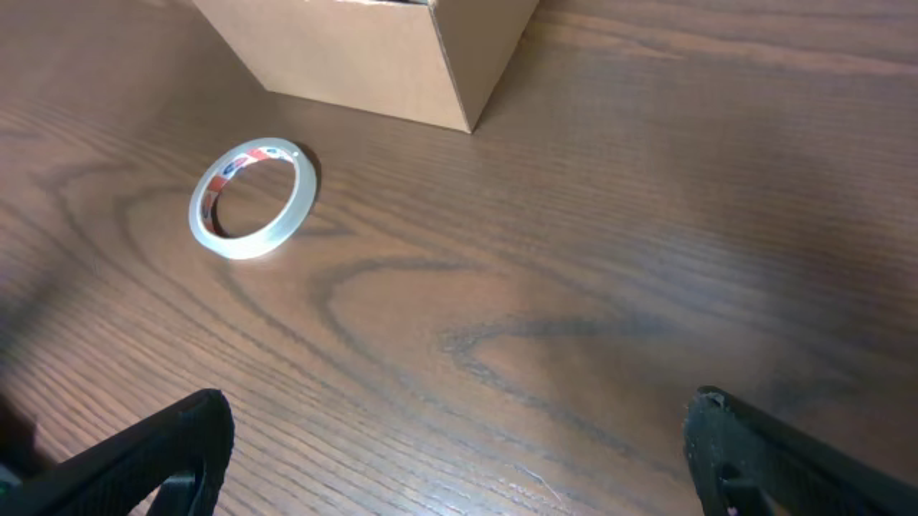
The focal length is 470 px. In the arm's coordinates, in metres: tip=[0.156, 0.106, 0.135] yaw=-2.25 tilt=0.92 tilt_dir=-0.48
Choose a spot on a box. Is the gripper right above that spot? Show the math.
Box: pixel (403, 59)
Spot straight below the gripper: (529, 463)
Offset right in the image ≈ -0.054 m
Offset up in the image ≈ 0.216 m
Image right, in the arm's axes = (cos(yaw), sin(yaw)) = (cos(-2.25), sin(-2.25)) = (-0.628, -0.778)
Image up, in the arm's axes = (-sin(yaw), cos(yaw)) = (0.778, -0.628)
Move = offset right × image right + offset up × image up = -0.054 × (-0.628, -0.778) + 0.216 × (0.778, -0.628) = (0.202, -0.094) m
Target = tip + move = (0.156, 0.106) + (0.202, -0.094) = (0.358, 0.012) m
Distance to move = √(0.202² + (-0.094)²) = 0.223 m
Lined up (within 0.02 m)? 0.223 ≥ 0.02, so no
